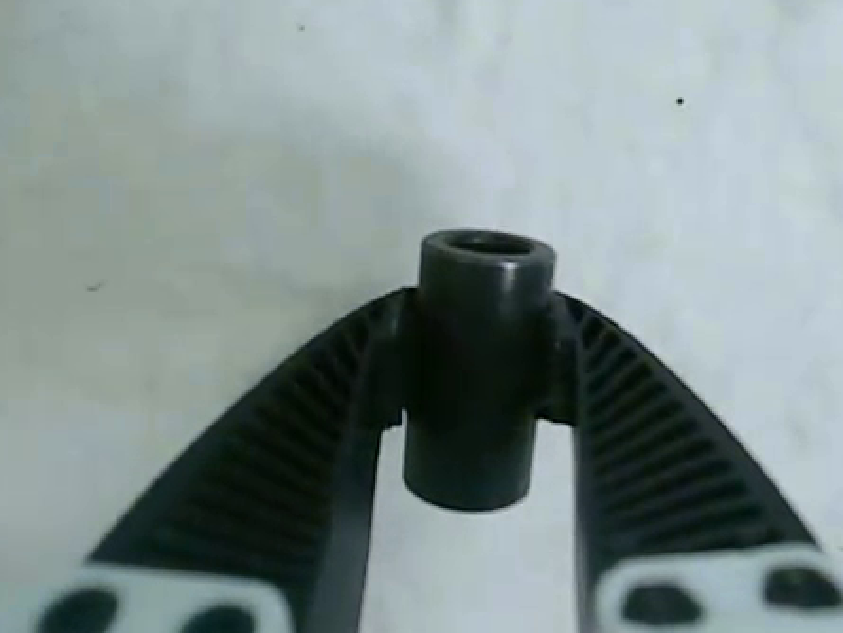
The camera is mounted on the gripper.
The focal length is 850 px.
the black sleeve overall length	4.1 centimetres
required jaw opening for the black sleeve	2.1 centimetres
